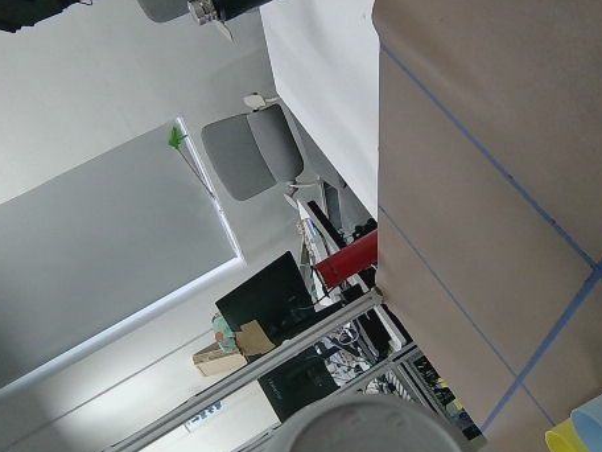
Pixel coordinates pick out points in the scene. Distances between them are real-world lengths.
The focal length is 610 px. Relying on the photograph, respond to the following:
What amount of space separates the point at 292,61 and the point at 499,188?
93.9 cm

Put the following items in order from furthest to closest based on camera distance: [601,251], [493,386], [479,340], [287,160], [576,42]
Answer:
[287,160] > [493,386] > [479,340] > [601,251] > [576,42]

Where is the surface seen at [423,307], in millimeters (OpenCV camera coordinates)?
(249, 166, 1228)

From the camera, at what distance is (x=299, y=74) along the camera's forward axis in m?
1.522

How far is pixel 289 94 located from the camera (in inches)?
66.89

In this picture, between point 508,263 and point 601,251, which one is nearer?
point 601,251

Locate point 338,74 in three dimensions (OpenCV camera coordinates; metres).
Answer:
(0.080, -0.319, 1.285)

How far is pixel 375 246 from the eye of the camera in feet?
4.570

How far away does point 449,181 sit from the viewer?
818mm

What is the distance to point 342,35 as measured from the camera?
46.10 inches

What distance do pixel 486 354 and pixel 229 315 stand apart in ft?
4.309

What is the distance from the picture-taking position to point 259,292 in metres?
2.235

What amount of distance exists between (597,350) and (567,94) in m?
0.331

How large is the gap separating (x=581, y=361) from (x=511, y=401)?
325mm

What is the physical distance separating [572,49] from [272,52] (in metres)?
1.233

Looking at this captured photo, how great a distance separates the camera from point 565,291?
2.253 ft

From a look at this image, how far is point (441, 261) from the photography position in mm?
995

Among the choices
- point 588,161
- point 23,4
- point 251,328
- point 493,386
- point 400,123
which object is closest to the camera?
point 588,161

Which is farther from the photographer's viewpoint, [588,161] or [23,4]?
[23,4]

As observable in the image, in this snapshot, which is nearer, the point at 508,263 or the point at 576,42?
the point at 576,42

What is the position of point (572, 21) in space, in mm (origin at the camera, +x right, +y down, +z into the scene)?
(215, -162, 469)

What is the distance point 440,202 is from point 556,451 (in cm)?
36.3

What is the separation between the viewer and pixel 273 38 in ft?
5.158
